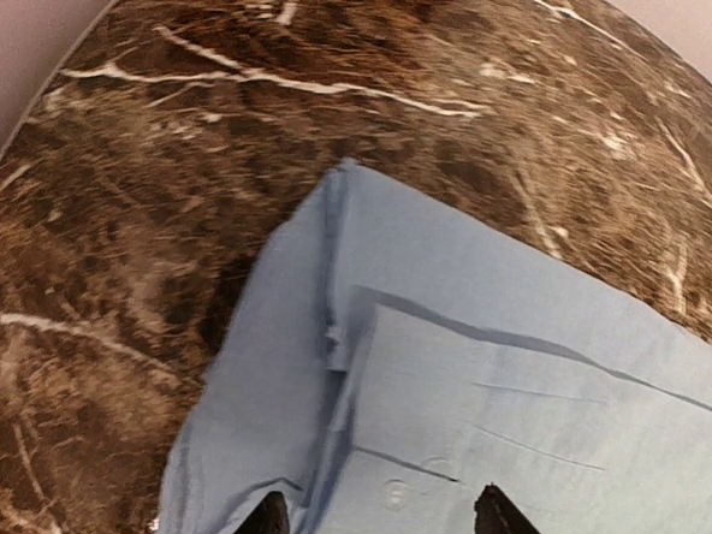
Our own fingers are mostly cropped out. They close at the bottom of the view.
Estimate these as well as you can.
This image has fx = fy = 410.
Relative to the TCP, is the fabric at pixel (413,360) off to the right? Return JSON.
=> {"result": true}
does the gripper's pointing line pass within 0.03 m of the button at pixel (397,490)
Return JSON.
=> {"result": false}
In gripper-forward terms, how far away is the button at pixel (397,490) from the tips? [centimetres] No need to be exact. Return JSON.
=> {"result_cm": 6}
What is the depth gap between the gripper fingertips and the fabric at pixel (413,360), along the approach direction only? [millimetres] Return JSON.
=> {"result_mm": 97}
